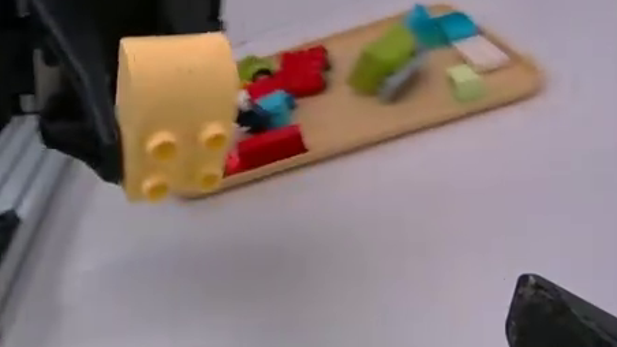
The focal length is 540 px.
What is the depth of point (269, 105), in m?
0.565
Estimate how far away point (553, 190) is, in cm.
38.6
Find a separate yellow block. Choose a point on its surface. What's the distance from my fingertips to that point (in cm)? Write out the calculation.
Where the fingertips would meet: at (248, 308), depth: about 9.5 cm
Separate yellow block: at (178, 90), depth: about 15.1 cm
Forward = object depth - fingertip depth = 15.1 - 9.5 = 5.6 cm
Right of the fingertips: about -1.9 cm
Down from the fingertips: about -4.1 cm
Distance = sqrt(forward^2 + right^2 + down^2) = sqrt(5.6^2 + (-1.9)^2 + (-4.1)^2) = 7.2 cm
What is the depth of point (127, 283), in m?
0.448
